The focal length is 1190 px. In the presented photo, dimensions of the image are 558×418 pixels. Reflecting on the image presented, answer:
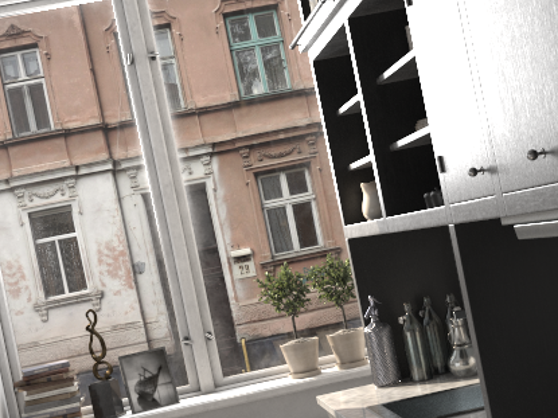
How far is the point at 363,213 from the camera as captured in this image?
451cm

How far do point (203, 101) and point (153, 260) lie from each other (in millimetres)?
762

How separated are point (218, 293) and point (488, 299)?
8.37 feet

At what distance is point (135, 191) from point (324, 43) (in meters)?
1.48

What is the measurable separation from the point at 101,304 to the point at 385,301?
1.44m

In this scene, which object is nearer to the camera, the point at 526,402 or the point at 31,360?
the point at 526,402

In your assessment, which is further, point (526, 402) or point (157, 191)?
point (157, 191)

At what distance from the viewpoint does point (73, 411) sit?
5.10m

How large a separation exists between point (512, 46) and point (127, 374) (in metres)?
3.25

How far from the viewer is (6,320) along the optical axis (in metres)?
5.33

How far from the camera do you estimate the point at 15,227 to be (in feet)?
17.6

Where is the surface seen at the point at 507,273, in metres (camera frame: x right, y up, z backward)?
(0.58, -0.17, -3.05)

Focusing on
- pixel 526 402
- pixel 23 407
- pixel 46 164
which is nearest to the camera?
pixel 526 402

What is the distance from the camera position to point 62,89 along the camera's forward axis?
5424 millimetres

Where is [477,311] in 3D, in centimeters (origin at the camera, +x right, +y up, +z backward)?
(51, -26, -304)

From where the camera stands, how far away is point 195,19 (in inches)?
217

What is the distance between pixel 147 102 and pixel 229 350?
119cm

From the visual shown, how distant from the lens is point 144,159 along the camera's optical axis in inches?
214

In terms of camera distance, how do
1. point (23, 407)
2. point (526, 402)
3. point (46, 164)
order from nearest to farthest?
point (526, 402) → point (23, 407) → point (46, 164)

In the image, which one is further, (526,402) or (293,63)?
(293,63)

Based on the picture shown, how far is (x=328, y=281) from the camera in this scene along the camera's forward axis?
5356 millimetres

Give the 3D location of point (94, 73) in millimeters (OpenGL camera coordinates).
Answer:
(-838, 615, -5441)

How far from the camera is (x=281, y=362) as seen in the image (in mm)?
5474
